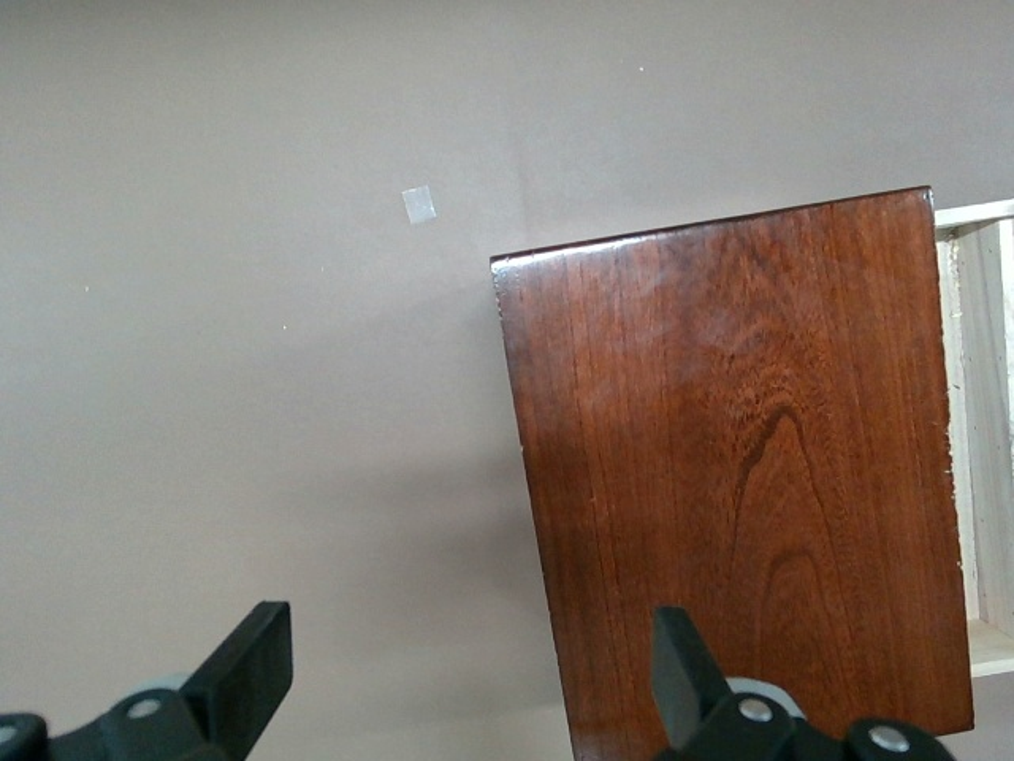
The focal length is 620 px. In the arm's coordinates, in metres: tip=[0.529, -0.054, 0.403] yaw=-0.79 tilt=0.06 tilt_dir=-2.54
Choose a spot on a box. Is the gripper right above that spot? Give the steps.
Box: pixel (745, 478)
Going straight down, the gripper lands at: (505, 391)
Error right in the picture: about 0.147 m
Error up in the picture: about -0.023 m
Picture right, in the arm's axes = (cos(yaw), sin(yaw)) = (cos(-0.79), sin(-0.79)) = (0.704, -0.710)
Picture up, in the arm's axes = (-sin(yaw), cos(yaw)) = (0.710, 0.704)
Move = error right * picture right + error up * picture up = 0.147 * (0.704, -0.710) + (-0.023) * (0.710, 0.704) = (0.087, -0.121) m
New position = tip + move = (0.529, -0.054) + (0.087, -0.121) = (0.616, -0.175) m
Distance to move = sqrt(0.087^2 + (-0.121)^2) = 0.149 m
Lined up (within 0.02 m)? 0.149 >= 0.02, so no
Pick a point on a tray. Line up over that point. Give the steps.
Tray: pixel (986, 430)
Going straight down, the gripper lands at: (505, 391)
Error right in the picture: about 0.346 m
Error up in the picture: about -0.013 m
Picture right, in the arm's axes = (cos(yaw), sin(yaw)) = (cos(-0.79), sin(-0.79)) = (0.704, -0.710)
Picture up, in the arm's axes = (-sin(yaw), cos(yaw)) = (0.710, 0.704)
Move = error right * picture right + error up * picture up = 0.346 * (0.704, -0.710) + (-0.013) * (0.710, 0.704) = (0.234, -0.255) m
New position = tip + move = (0.529, -0.054) + (0.234, -0.255) = (0.763, -0.309) m
Distance to move = sqrt(0.234^2 + (-0.255)^2) = 0.346 m
Already lined up (within 0.02 m)? 0.346 >= 0.02, so no
